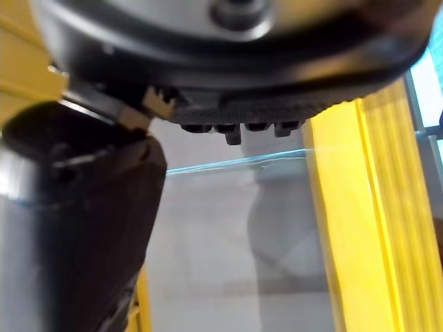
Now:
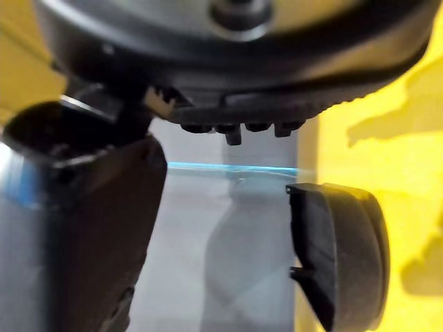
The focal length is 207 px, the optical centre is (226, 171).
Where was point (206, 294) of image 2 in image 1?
[256, 260]
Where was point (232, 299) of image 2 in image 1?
[277, 261]
